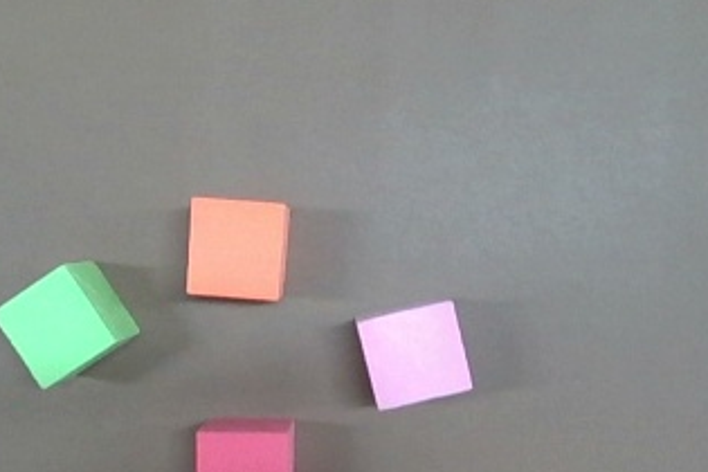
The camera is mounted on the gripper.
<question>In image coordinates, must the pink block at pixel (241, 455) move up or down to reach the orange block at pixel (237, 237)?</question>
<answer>Up</answer>
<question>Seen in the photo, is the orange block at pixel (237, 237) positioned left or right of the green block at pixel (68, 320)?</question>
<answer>Right</answer>
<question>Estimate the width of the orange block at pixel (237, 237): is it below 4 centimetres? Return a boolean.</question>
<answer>False</answer>
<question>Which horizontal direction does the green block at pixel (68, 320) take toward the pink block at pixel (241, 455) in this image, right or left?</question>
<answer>Right</answer>
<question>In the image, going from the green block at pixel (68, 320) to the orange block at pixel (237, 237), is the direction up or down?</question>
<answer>Up</answer>
